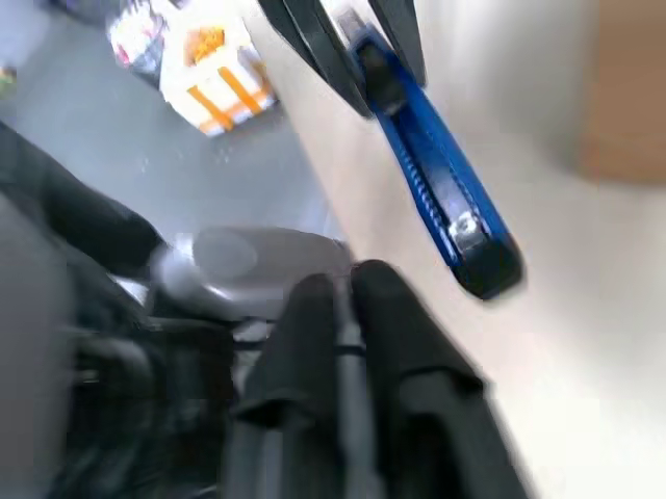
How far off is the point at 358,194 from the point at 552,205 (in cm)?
8.0

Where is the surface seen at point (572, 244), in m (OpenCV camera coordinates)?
(0.082, -0.001, 0.132)

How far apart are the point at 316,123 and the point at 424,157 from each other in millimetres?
122

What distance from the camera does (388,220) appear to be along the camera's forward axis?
6.82 inches

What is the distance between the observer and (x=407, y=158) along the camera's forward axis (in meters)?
0.111

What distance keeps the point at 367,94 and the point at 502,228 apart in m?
0.061

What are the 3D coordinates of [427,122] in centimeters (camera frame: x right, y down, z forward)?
(2.8, -3.4, 11.2)

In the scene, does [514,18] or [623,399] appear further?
[514,18]

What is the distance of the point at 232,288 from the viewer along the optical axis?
334 mm

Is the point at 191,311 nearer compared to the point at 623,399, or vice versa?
the point at 623,399

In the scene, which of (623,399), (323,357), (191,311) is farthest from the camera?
(191,311)

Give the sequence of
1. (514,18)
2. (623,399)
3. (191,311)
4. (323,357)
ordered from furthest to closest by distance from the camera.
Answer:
1. (191,311)
2. (514,18)
3. (623,399)
4. (323,357)

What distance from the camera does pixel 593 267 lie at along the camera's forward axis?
127mm

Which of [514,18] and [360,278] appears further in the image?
[514,18]

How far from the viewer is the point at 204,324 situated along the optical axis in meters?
0.324

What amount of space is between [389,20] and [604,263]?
0.324 ft

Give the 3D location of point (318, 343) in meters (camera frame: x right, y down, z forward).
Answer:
(-0.001, 0.015, 0.065)

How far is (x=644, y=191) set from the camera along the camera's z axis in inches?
4.93

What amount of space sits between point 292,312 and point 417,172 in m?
0.056

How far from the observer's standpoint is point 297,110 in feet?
0.755

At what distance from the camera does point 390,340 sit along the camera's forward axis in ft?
0.213

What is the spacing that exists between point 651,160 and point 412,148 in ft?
0.228

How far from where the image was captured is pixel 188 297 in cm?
33.2
